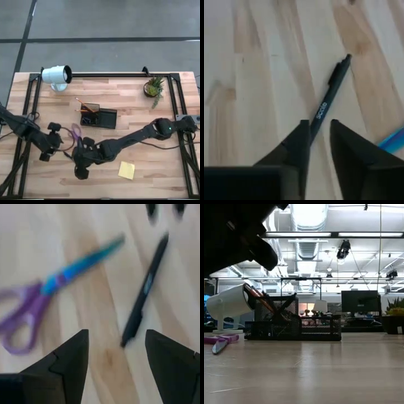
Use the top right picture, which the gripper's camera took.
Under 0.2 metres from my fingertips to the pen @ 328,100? yes
